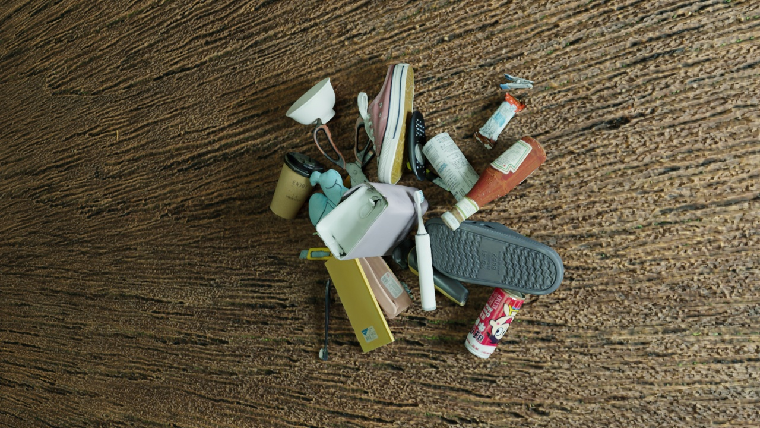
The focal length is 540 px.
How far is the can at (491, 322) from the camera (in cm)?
97.1
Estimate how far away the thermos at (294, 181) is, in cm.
117.0
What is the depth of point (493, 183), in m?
0.902
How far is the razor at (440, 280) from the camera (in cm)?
103.7
